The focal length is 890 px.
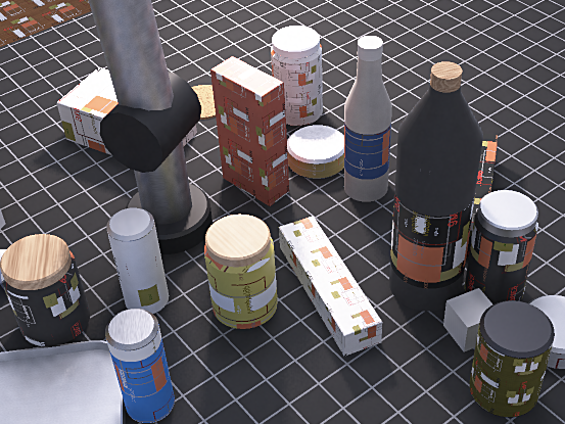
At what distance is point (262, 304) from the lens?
1.016m

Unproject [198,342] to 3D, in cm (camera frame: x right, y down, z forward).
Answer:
(-9.7, 15.2, 102.9)

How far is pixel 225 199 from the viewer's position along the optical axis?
1207mm

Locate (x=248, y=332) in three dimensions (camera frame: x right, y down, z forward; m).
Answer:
(-0.039, 0.141, 1.037)

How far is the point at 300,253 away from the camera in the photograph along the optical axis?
1.073 metres

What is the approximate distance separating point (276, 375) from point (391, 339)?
0.141 meters

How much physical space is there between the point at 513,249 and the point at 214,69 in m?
0.430

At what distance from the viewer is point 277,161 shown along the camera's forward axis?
115.7 cm

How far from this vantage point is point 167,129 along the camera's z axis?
3.324 feet

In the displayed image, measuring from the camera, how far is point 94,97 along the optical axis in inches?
50.27

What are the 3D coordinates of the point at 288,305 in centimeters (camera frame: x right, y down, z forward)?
(0.7, 11.3, 106.4)

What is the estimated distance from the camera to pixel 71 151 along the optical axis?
129.8 cm

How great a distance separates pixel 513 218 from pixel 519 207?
0.019 meters

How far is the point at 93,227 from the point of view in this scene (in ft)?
3.867

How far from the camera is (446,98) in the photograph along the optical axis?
872mm

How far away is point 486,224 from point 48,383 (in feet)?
1.694
